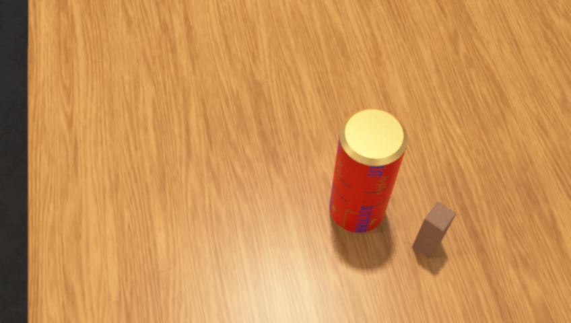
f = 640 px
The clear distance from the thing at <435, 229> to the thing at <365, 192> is 1.4 inches.
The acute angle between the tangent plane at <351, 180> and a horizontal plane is 90°.
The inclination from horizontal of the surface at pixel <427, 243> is 90°.
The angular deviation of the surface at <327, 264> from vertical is 90°.
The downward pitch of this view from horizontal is 60°.
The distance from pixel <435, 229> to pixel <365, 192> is 2.8 inches.
